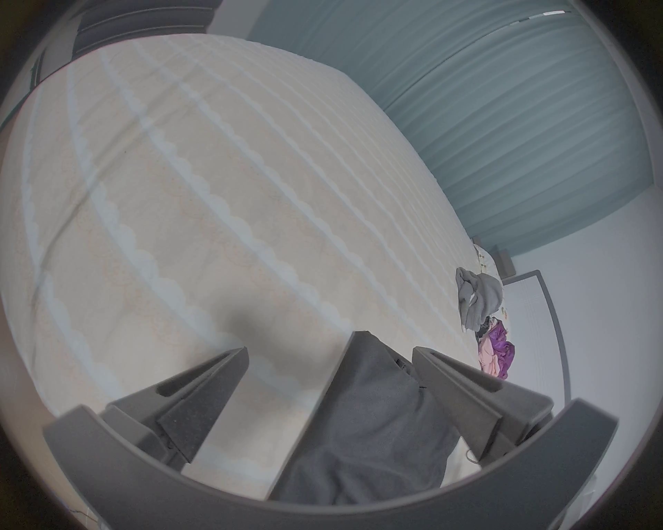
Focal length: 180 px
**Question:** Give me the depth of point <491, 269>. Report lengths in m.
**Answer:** 0.938 m.

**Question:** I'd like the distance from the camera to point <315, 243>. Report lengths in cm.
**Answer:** 19.2 cm.

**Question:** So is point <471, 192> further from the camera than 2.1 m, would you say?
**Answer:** No.

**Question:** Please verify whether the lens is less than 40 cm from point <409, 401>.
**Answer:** Yes.

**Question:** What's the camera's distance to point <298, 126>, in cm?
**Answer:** 24.7 cm.

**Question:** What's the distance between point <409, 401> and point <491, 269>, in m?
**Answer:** 1.231 m.

